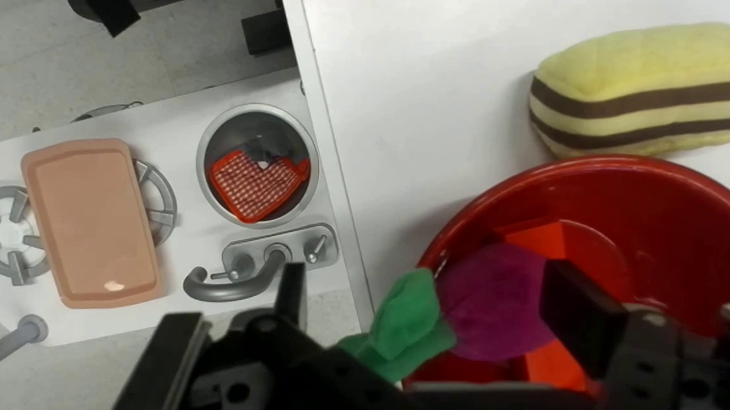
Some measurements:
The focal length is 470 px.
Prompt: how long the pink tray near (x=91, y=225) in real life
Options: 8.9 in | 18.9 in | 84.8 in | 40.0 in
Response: 8.9 in

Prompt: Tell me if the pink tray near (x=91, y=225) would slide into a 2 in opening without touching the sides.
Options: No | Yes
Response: No

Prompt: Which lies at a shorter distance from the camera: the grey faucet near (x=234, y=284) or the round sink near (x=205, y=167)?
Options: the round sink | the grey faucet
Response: the grey faucet

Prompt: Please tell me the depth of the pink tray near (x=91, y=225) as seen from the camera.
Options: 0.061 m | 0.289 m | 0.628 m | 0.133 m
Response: 0.628 m

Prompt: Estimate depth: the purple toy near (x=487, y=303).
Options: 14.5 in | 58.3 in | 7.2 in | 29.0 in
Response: 7.2 in

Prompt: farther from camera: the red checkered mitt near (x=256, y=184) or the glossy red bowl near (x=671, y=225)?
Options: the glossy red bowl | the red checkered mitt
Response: the red checkered mitt

